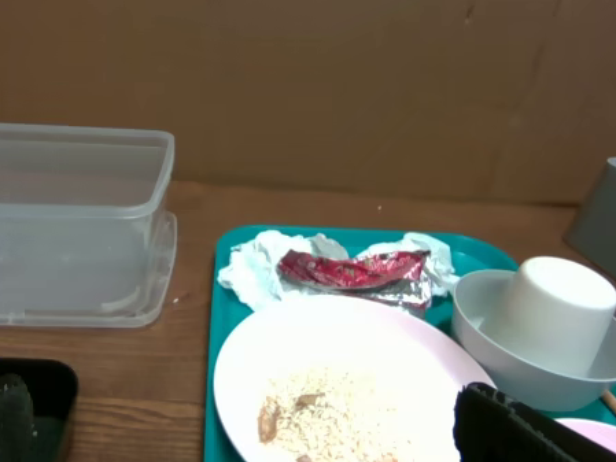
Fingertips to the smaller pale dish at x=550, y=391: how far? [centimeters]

27.5 cm

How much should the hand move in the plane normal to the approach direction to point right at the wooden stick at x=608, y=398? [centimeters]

24.9 cm to the right / 15.6 cm down

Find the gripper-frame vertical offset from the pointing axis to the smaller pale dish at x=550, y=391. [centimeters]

13.6 cm down

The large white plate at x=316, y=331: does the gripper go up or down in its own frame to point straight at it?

down

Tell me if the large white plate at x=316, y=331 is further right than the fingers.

yes

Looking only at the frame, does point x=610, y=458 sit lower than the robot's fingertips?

yes

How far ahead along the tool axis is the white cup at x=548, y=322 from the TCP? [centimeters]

16.0 cm

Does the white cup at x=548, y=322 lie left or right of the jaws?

right

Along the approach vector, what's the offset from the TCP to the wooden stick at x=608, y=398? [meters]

0.154 m

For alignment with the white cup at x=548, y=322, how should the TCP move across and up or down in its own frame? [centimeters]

19.4 cm to the right / 9.8 cm down

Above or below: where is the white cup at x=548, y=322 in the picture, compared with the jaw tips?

above

